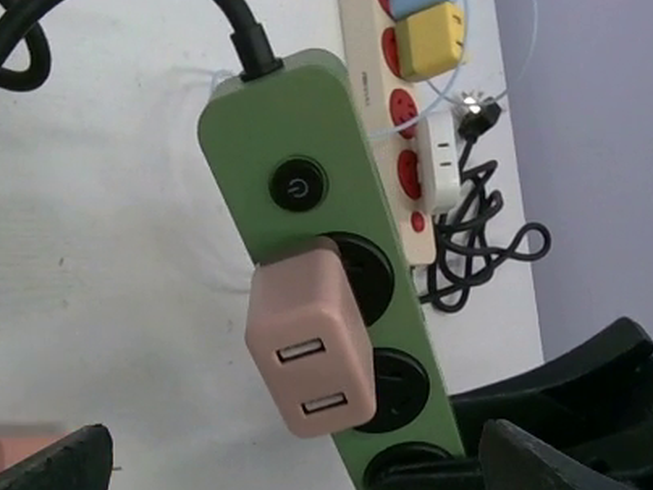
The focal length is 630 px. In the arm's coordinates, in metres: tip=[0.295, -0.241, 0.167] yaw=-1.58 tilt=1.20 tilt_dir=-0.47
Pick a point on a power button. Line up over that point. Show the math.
Power button: at (293, 186)
Going straight down, the gripper lands at: (4, 425)
Error right in the image ≈ 0.017 m
Error up in the image ≈ 0.069 m
Image right, in the arm's axes = (cos(yaw), sin(yaw)) = (cos(-1.58), sin(-1.58)) = (-0.009, -1.000)
Image up, in the arm's axes = (-sin(yaw), cos(yaw)) = (1.000, -0.009)
Move = error right · image right + error up · image up = 0.017 · (-0.009, -1.000) + 0.069 · (1.000, -0.009) = (0.069, -0.018) m
Target = tip + move = (0.295, -0.241) + (0.069, -0.018) = (0.364, -0.259) m
Length of the move = √(0.069² + (-0.018)²) = 0.071 m
Lined up already (within 0.02 m)? 0.071 ≥ 0.02, so no
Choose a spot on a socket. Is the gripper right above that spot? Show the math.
Socket: at (366, 272)
Going straight down, the gripper lands at: (4, 425)
Error right in the image ≈ 0.046 m
Error up in the image ≈ 0.048 m
Image right, in the arm's axes = (cos(yaw), sin(yaw)) = (cos(-1.58), sin(-1.58)) = (-0.009, -1.000)
Image up, in the arm's axes = (-sin(yaw), cos(yaw)) = (1.000, -0.009)
Move = error right · image right + error up · image up = 0.046 · (-0.009, -1.000) + 0.048 · (1.000, -0.009) = (0.048, -0.046) m
Target = tip + move = (0.295, -0.241) + (0.048, -0.046) = (0.343, -0.287) m
Length of the move = √(0.048² + (-0.046)²) = 0.066 m
Lined up (within 0.02 m)? 0.066 ≥ 0.02, so no
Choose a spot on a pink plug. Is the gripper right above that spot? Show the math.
Pink plug: at (307, 358)
Going straight down, the gripper lands at: (4, 425)
Error right in the image ≈ 0.011 m
Error up in the image ≈ 0.018 m
Image right, in the arm's axes = (cos(yaw), sin(yaw)) = (cos(-1.58), sin(-1.58)) = (-0.009, -1.000)
Image up, in the arm's axes = (-sin(yaw), cos(yaw)) = (1.000, -0.009)
Move = error right · image right + error up · image up = 0.011 · (-0.009, -1.000) + 0.018 · (1.000, -0.009) = (0.018, -0.011) m
Target = tip + move = (0.295, -0.241) + (0.018, -0.011) = (0.313, -0.252) m
Length of the move = √(0.018² + (-0.011)²) = 0.021 m
Lined up (within 0.02 m)? 0.021 ≥ 0.02, so no
